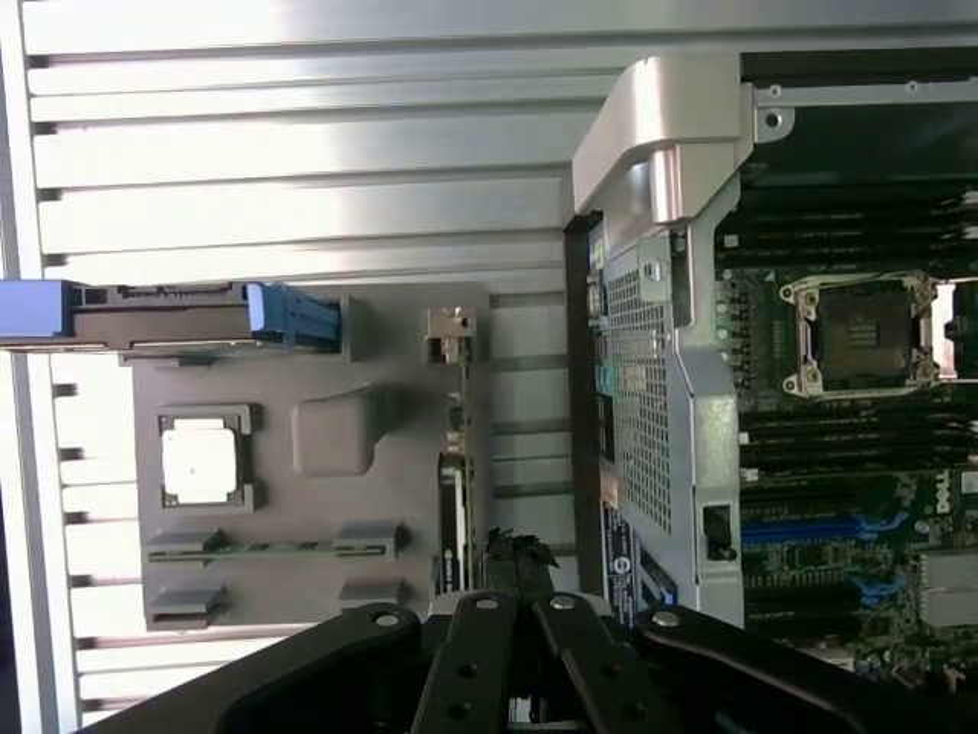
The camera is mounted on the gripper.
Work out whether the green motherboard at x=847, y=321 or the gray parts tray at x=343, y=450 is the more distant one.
The green motherboard lies farther out.
